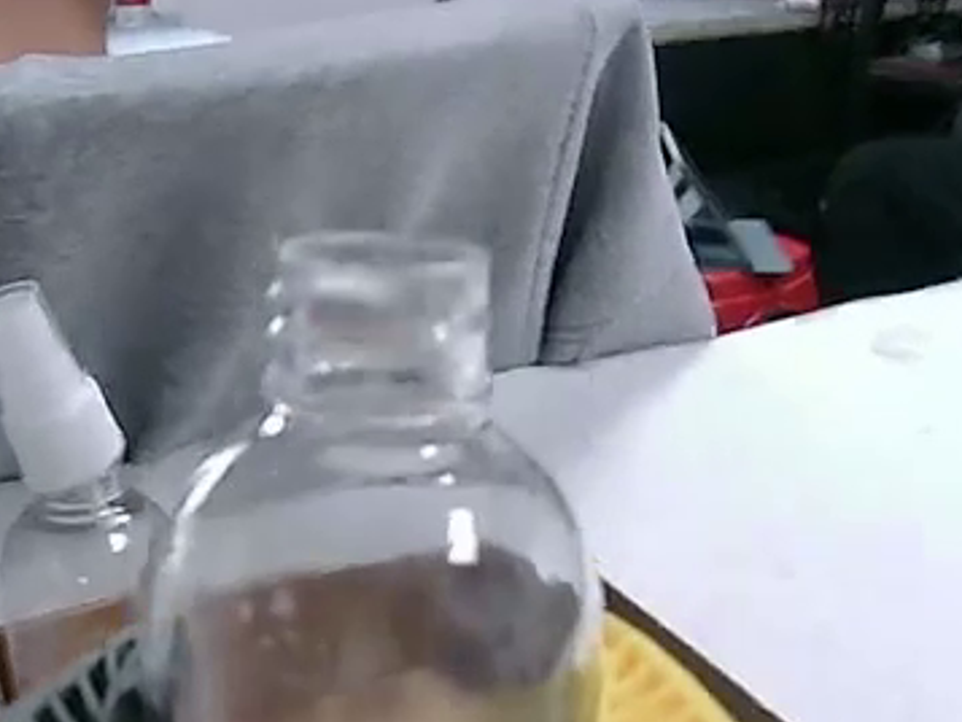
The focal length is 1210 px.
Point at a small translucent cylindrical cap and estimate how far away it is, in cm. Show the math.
Location: (66, 437)
Edges: (5, 286), (83, 484)
Size in the image = sqrt((83 - 5)^2 + (484 - 286)^2) = 213 px
True size ≈ 4.6 cm
Distance = focal length * true size / size in the image = 1210 * 4.6 / 213 = 26.1 cm
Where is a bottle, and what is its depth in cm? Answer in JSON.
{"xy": [79, 545], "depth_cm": 27.4}
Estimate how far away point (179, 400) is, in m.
0.46
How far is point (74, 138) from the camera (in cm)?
33.9
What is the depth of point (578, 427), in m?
0.52
